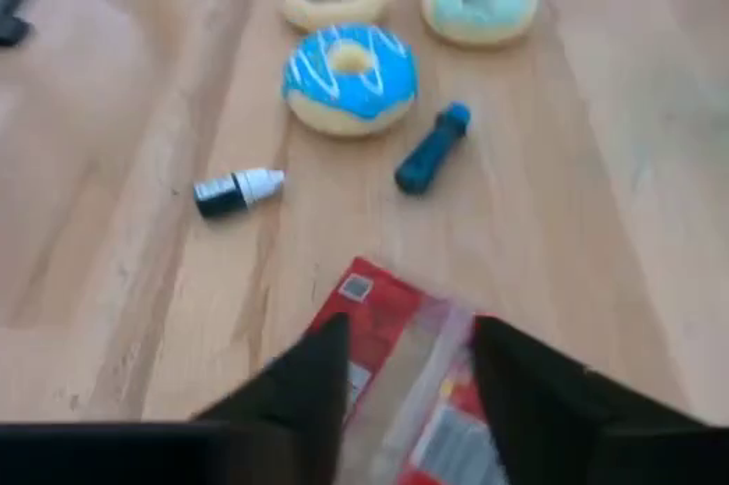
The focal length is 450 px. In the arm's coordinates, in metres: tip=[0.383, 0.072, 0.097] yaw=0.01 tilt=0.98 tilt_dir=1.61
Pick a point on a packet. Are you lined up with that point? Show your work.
Packet: pixel (389, 310)
Going straight down, the gripper lands at: (402, 430)
Error right in the picture: about -0.003 m
Error up in the picture: about 0.055 m
Picture right, in the arm's axes = (cos(yaw), sin(yaw)) = (cos(0.01), sin(0.01)) = (1.000, 0.010)
Picture up, in the arm's axes = (-sin(yaw), cos(yaw)) = (-0.010, 1.000)
Move = error right * picture right + error up * picture up = -0.003 * (1.000, 0.010) + 0.055 * (-0.010, 1.000) = (-0.004, 0.055) m
Goal = tip + move = (0.383, 0.072) + (-0.004, 0.055) = (0.379, 0.127) m
Distance to move = sqrt((-0.004)^2 + 0.055^2) = 0.055 m
Lined up (within 0.02 m)? 0.055 >= 0.02, so no
